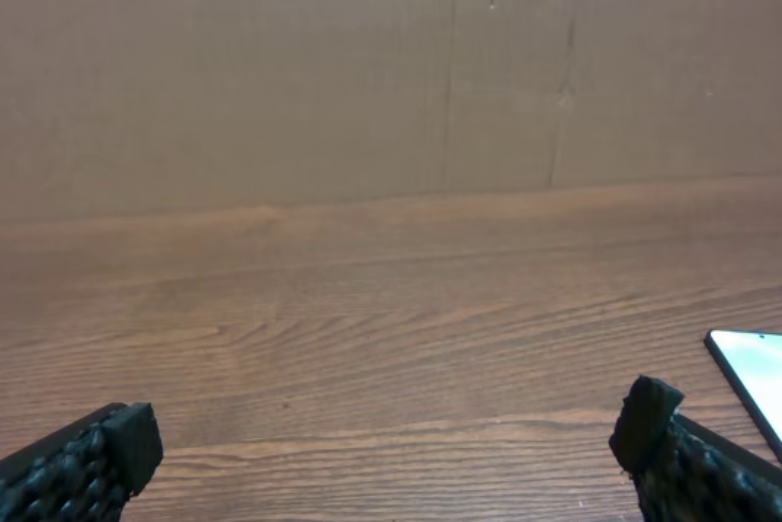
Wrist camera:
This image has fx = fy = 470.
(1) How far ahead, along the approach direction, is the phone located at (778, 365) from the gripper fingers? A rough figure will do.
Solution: 0.19 m more.
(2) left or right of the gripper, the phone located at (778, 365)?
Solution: Confirmed: right.
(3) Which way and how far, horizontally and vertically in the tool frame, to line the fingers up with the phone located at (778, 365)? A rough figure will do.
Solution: You'd move 0.28 m right and 0.13 m down.
